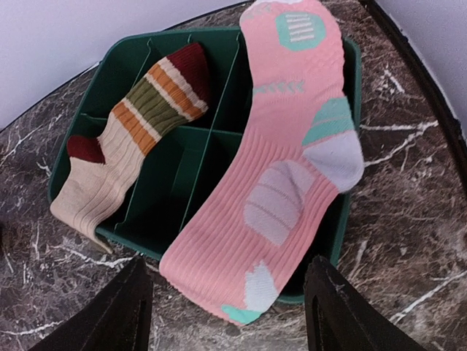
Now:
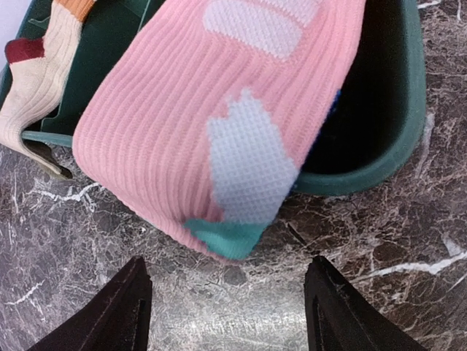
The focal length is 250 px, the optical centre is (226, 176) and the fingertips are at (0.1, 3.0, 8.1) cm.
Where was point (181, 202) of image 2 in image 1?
[225, 298]
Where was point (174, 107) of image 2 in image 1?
[228, 261]
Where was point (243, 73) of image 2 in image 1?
[261, 251]
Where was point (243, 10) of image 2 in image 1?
[264, 218]
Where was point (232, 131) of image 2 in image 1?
[255, 278]
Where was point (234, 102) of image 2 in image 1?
[256, 266]
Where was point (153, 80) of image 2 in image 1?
[216, 241]
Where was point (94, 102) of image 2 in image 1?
[178, 241]
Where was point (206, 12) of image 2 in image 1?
[245, 210]
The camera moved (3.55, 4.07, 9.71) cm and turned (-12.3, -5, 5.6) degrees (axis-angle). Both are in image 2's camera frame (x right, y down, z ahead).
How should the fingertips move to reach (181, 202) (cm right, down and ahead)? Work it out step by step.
In image 1: (225, 298)
Lens distortion: large, but it has little effect on this depth
Without the rotation = (225, 298) rotated by (12.3, 5, -5.6) degrees = (255, 236)
Shift in x = 255 − 181 = 74 px
Pixels from centre = 255 − 226 = 29 px
Depth = (focal length × move right − pixels from centre × move ahead) ÷ shift = (250 × 3.55 − 29 × 9.71) ÷ 74 = (887.5 − 281.59) ÷ 74 = 605.91 ÷ 74 = 8.2 cm
Right of the camera = (x − centre x) × depth ÷ focal length = (181 − 226) × 8.2 ÷ 250 = -1.5 cm
Down from the camera = (y − centre y) × depth ÷ focal length = (202 − 176) × 8.2 ÷ 250 = 0.9 cm
Offset = (right, down, depth) − fingertips = (-1.5, 0.9, 8.2) − (0.1, 3.0, 8.1) = (-1.6, -2.1, 0.1) cm
Between the fingers? maybe
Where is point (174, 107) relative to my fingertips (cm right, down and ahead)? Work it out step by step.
In image 1: (228, 261)
Lens distortion: too large to triangulate
Estimated depth ≈ 7.2 cm
Right of the camera = (x − centre x) × depth ÷ focal length = (174 − 226) × 7.2 ÷ 250 = -1.5 cm
Down from the camera = (y − centre y) × depth ÷ focal length = (107 − 176) × 7.2 ÷ 250 = -2.0 cm
Offset = (right, down, depth) − fingertips = (-1.5, -2.0, 7.2) − (0.1, 3.0, 8.1) = (-1.6, -5.0, -0.9) cm
Between the fingers? no
